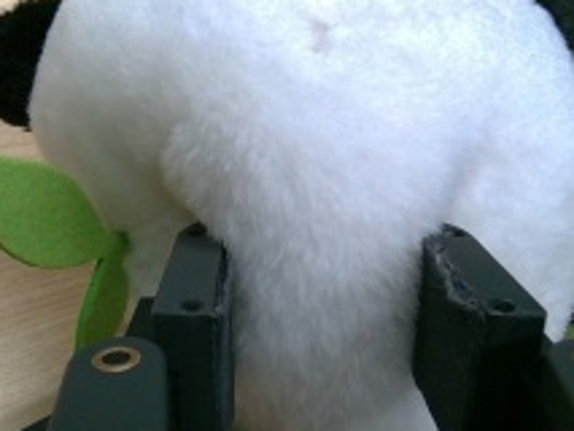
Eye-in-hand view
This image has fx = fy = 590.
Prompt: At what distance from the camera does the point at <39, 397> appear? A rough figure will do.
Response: 14 centimetres.

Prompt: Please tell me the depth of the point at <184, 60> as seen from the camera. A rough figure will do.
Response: 11 centimetres.

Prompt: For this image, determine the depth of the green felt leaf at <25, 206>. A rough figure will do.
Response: 12 centimetres.

